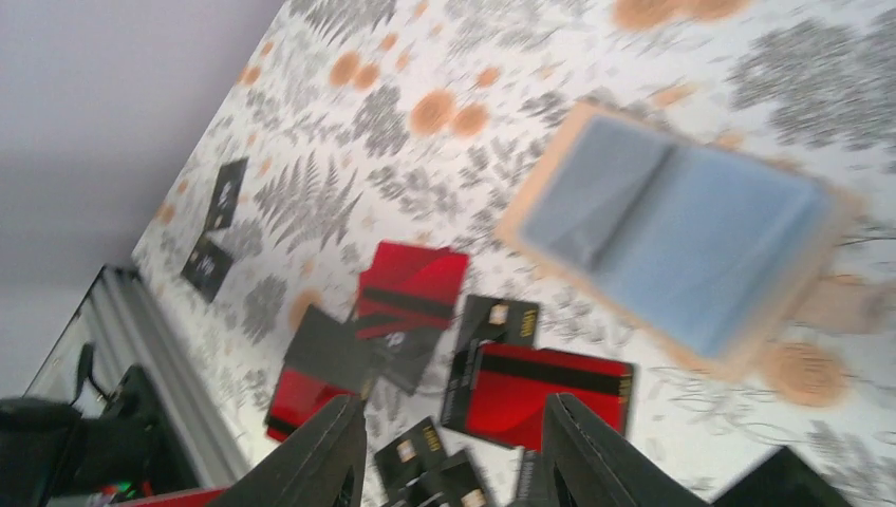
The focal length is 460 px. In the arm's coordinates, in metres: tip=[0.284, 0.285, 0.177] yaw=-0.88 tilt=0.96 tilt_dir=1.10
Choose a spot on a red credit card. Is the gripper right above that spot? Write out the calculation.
Red credit card: at (524, 374)
Spot straight below the gripper: (627, 439)
Offset right in the image ≈ -0.052 m
Offset up in the image ≈ 0.036 m
Image right, in the arm's axes = (cos(yaw), sin(yaw)) = (cos(-0.88), sin(-0.88)) = (0.637, -0.771)
Image up, in the arm's axes = (-sin(yaw), cos(yaw)) = (0.771, 0.637)
Move = offset right * image right + offset up * image up = -0.052 * (0.637, -0.771) + 0.036 * (0.771, 0.637) = (-0.005, 0.063) m
New position = tip + move = (0.284, 0.285) + (-0.005, 0.063) = (0.279, 0.348) m
Distance to move = sqrt((-0.005)^2 + 0.063^2) = 0.063 m
Lined up (within 0.02 m)? 0.063 >= 0.02, so no
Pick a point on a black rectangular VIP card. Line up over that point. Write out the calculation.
Black rectangular VIP card: at (412, 456)
Spot straight below the gripper: (627, 439)
Offset right in the image ≈ -0.131 m
Offset up in the image ≈ -0.008 m
Image right, in the arm's axes = (cos(yaw), sin(yaw)) = (cos(-0.88), sin(-0.88)) = (0.637, -0.771)
Image up, in the arm's axes = (-sin(yaw), cos(yaw)) = (0.771, 0.637)
Move = offset right * image right + offset up * image up = -0.131 * (0.637, -0.771) + (-0.008) * (0.771, 0.637) = (-0.090, 0.096) m
New position = tip + move = (0.284, 0.285) + (-0.090, 0.096) = (0.194, 0.381) m
Distance to move = sqrt((-0.090)^2 + 0.096^2) = 0.132 m
Lined up before the move (within 0.02 m)? 0.132 >= 0.02, so no
